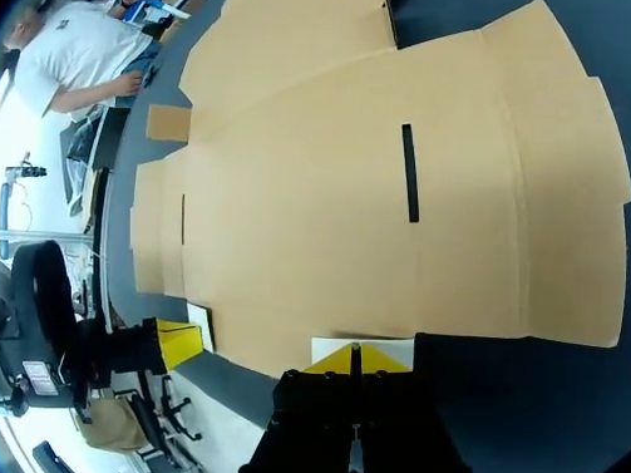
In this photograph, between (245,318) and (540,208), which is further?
(245,318)

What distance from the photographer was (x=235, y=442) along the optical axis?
4.712ft

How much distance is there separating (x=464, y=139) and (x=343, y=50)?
98 mm

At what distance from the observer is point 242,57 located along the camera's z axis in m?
0.202

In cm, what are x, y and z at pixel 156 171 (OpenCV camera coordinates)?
(-17.6, -7.1, 24.5)

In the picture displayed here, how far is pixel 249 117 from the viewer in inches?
6.97

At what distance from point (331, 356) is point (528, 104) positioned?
13.5 centimetres

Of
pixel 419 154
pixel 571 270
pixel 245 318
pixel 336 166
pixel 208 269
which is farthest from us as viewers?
pixel 208 269

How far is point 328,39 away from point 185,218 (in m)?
0.184

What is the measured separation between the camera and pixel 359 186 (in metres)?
0.119

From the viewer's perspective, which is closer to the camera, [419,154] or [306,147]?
[419,154]

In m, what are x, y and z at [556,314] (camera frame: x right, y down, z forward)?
(0.090, 0.030, 0.066)

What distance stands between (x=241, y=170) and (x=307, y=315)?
10.6 cm

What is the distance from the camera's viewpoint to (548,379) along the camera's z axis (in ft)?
0.204

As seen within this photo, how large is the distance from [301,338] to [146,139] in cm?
41.6

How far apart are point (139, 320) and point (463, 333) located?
0.392 metres

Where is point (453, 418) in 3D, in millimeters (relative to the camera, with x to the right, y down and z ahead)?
(58, 80, 84)

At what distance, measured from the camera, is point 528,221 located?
76 mm

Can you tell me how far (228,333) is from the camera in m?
0.169

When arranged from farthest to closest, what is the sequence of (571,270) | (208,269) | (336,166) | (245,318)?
1. (208,269)
2. (245,318)
3. (336,166)
4. (571,270)

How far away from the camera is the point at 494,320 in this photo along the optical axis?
0.081 metres

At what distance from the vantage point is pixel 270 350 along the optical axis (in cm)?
14.5

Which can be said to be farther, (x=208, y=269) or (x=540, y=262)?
(x=208, y=269)
